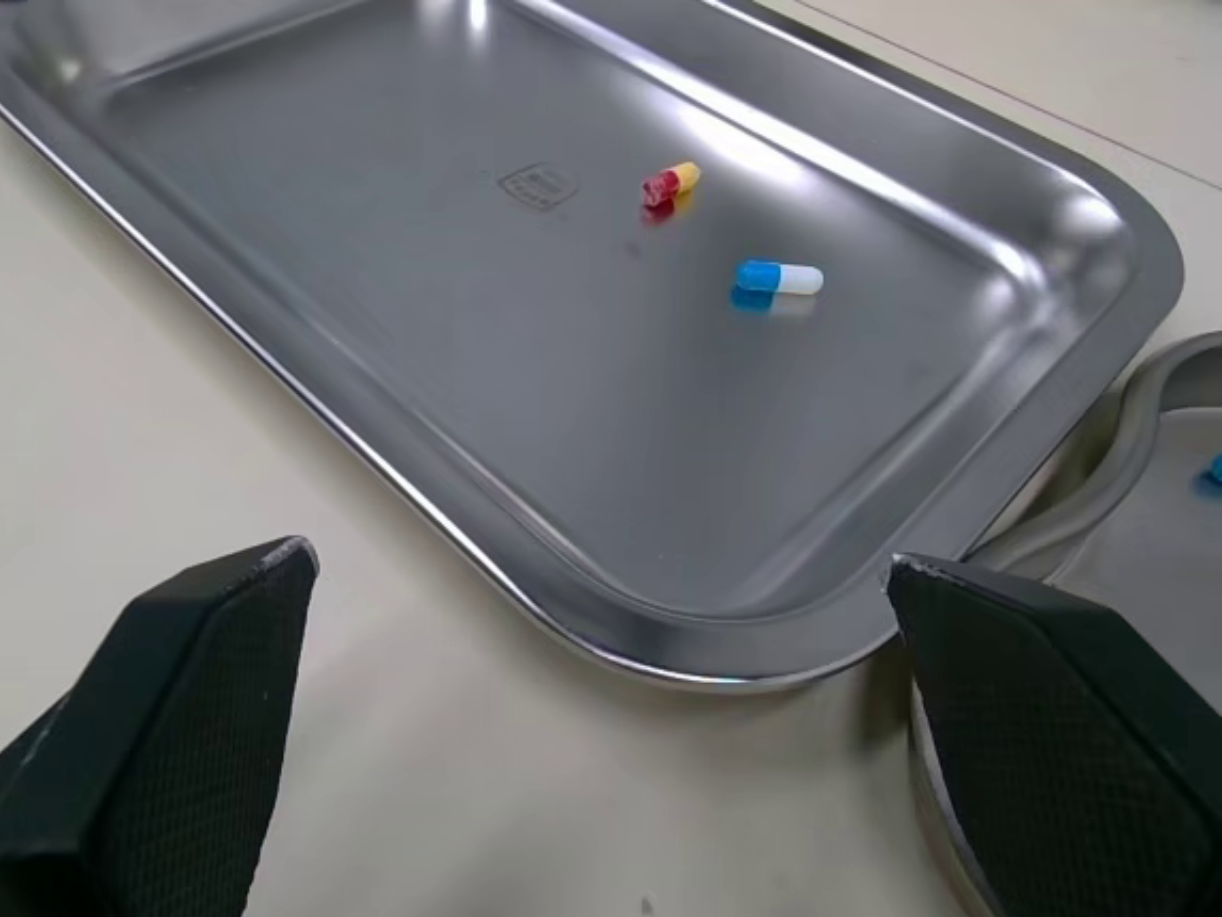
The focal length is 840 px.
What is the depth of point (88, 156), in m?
0.21
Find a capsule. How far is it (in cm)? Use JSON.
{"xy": [760, 276], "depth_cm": 21.8}
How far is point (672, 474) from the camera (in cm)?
18.6
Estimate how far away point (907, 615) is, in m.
0.10
